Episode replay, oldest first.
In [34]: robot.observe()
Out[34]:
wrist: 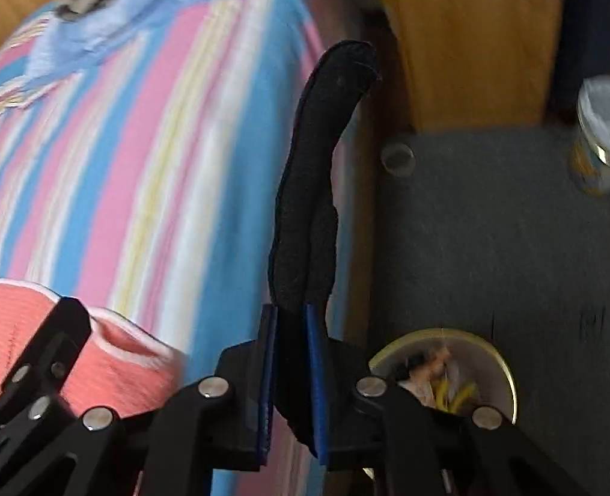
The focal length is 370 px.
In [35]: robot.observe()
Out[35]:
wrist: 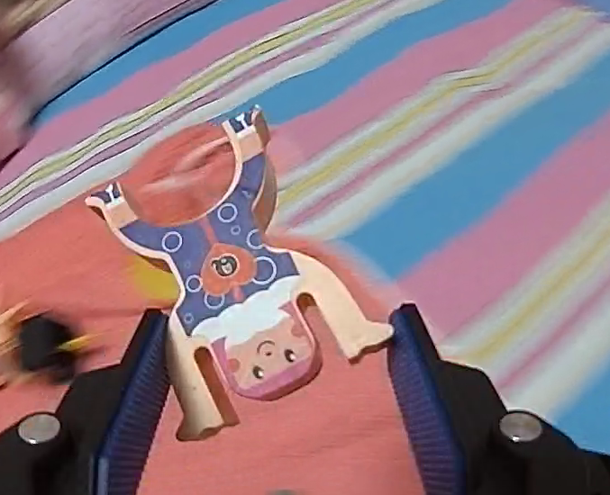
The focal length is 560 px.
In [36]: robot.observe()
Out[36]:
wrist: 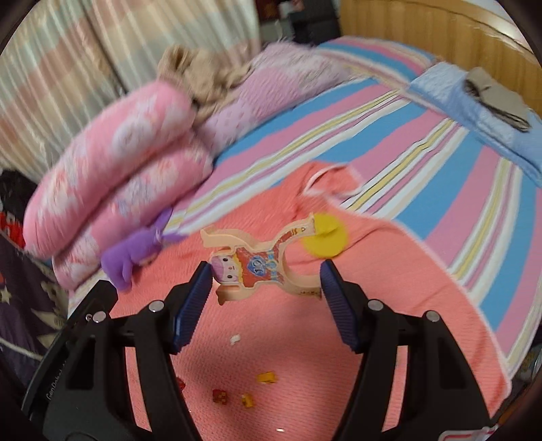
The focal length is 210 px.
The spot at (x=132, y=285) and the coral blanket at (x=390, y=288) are 534 millimetres apart.
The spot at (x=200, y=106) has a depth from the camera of 554 millimetres.
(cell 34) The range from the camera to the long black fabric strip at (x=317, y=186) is 126 millimetres.
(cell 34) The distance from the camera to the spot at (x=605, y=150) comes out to 498 millimetres.
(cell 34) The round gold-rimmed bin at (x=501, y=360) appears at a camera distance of 438 millimetres.
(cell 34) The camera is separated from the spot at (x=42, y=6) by 824 millimetres.
